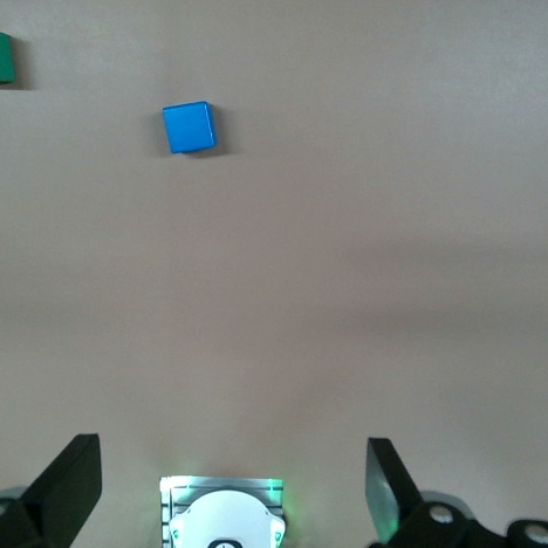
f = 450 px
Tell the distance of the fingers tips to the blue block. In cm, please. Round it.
About 41 centimeters.

